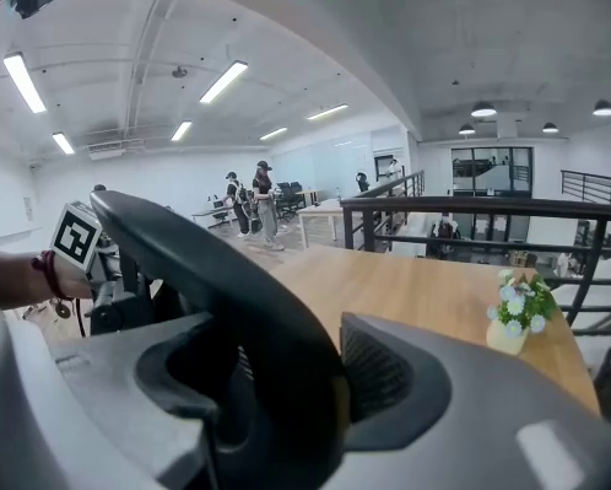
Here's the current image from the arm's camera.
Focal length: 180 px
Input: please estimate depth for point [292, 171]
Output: roughly 242.5in
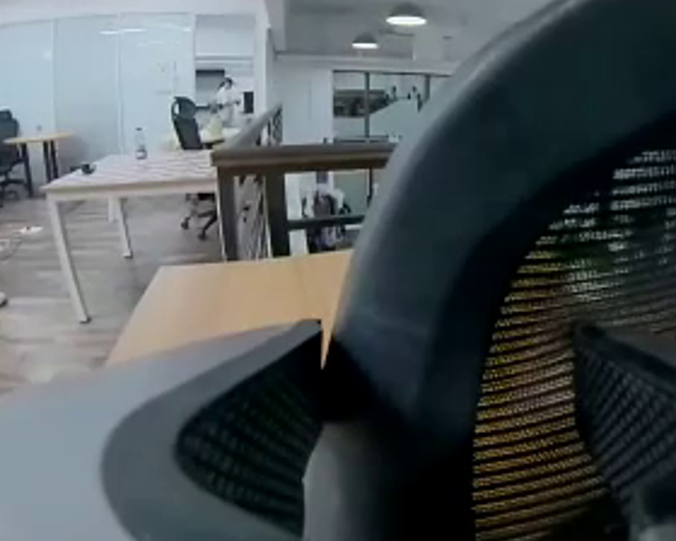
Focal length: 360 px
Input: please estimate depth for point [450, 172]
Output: roughly 3.5in
